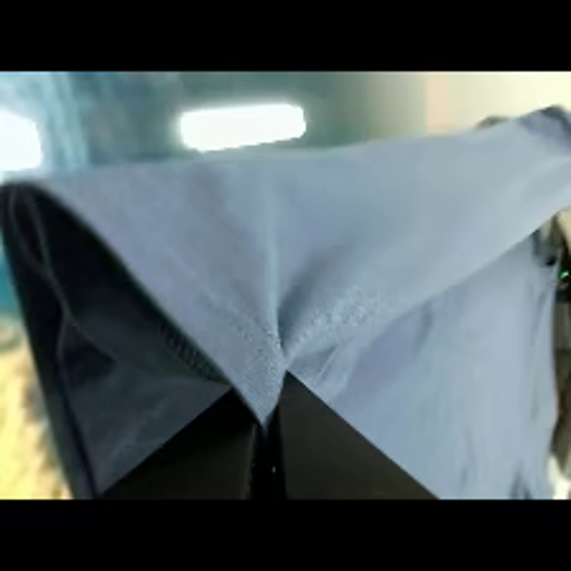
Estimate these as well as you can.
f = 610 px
Guess how far the surface at 409,87 is from the lens.
(A) 205 mm
(B) 397 mm
=> B
Let me know the depth of the surface at 115,100.
(A) 115 mm
(B) 65 mm
(C) 204 mm
(D) 361 mm
=> C
How far is the surface at 115,100 from the surface at 327,123?
(A) 268 mm
(B) 138 mm
(C) 71 mm
(D) 37 mm
=> B
